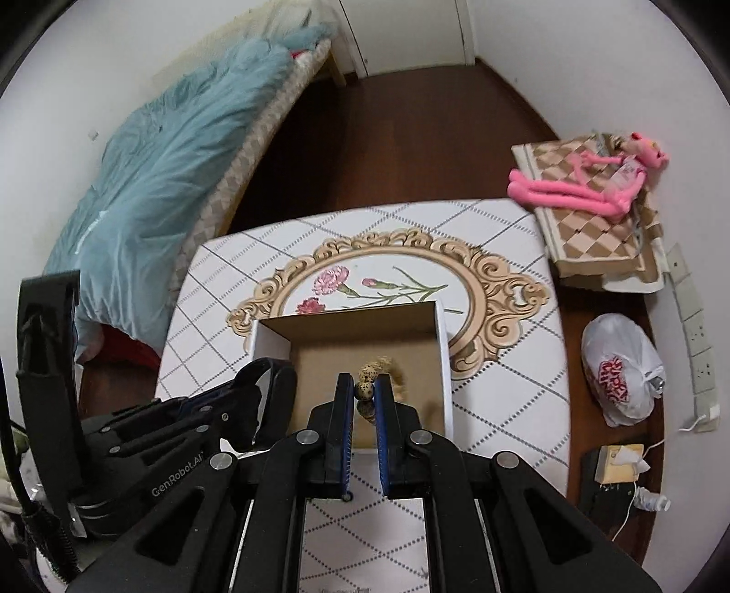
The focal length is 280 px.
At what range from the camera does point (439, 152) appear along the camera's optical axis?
102.5 centimetres

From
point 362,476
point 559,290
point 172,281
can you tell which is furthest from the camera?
point 559,290

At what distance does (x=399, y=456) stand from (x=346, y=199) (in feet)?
3.528

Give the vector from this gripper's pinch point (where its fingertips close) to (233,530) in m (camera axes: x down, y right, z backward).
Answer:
(0.018, -0.033, 0.081)

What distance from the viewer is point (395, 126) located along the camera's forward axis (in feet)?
3.884

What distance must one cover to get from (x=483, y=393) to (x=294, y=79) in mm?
1272

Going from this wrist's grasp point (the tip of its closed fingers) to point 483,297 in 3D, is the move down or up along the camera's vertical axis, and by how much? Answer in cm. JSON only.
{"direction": "up", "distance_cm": 5.0}

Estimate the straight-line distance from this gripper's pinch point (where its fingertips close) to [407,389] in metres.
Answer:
0.147

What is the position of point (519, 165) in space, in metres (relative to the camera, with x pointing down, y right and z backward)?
(-0.419, 0.454, -0.647)

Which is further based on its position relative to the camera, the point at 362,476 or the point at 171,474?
the point at 362,476

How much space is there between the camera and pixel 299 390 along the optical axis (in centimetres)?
29.5

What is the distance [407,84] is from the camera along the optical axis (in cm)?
139.9

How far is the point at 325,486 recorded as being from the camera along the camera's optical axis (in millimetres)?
65

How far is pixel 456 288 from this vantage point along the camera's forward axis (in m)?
0.296

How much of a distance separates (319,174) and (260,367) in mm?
1172

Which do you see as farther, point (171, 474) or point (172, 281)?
point (172, 281)

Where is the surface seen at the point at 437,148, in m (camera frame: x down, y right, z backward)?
(-0.692, 0.318, -1.038)

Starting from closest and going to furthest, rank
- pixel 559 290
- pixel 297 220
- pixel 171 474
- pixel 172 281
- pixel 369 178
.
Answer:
pixel 171 474 < pixel 297 220 < pixel 172 281 < pixel 559 290 < pixel 369 178

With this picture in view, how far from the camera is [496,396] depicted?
0.788ft

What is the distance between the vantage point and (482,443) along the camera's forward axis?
22.6 centimetres

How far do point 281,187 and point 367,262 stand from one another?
106.9cm

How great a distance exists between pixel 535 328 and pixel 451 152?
3.411 feet

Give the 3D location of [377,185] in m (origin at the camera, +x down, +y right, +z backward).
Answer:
(-0.486, 0.056, -1.027)

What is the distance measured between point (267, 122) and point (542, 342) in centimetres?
91.0

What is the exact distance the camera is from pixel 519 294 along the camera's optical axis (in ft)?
0.890

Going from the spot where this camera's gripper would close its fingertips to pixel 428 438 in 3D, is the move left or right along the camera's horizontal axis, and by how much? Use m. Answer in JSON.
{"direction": "right", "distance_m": 0.019}

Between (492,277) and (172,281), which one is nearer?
(492,277)
